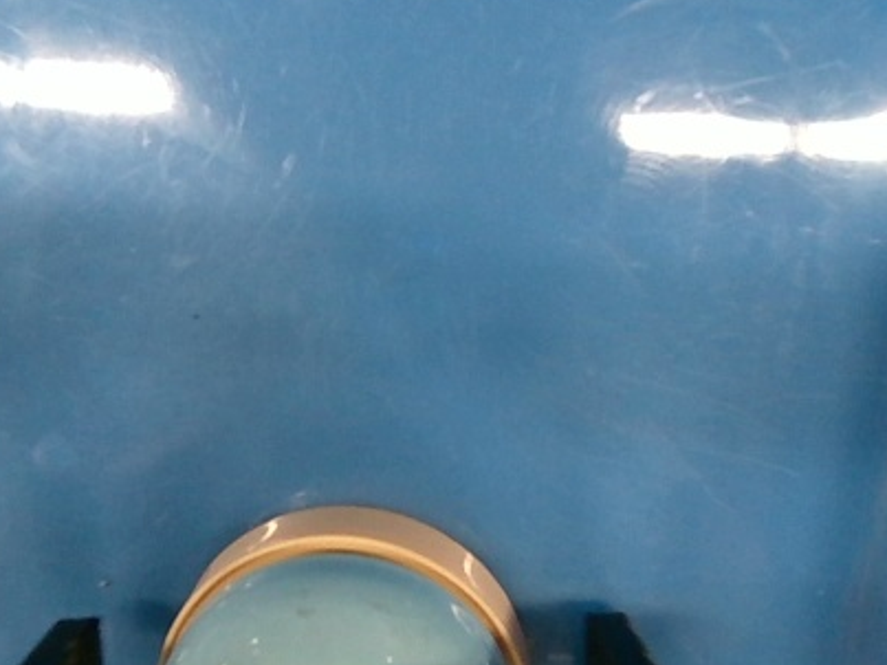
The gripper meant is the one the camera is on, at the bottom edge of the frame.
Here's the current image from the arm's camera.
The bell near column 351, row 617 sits 0.04 m from the gripper's fingertips.
